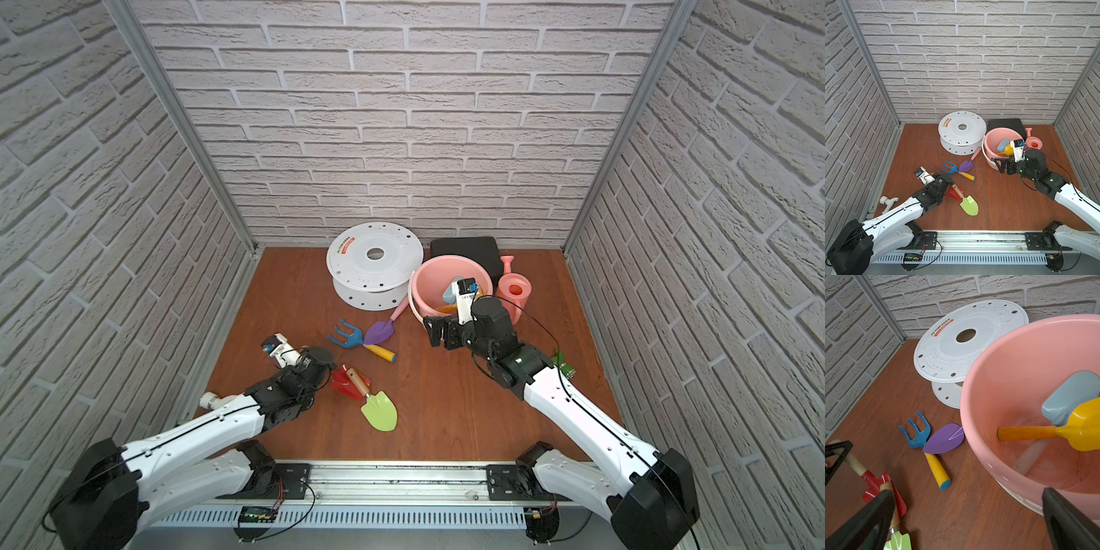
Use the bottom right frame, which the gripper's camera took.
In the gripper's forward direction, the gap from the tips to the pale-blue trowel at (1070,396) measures 16.6 cm.
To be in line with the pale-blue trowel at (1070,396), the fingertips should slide 15.9 cm to the right.
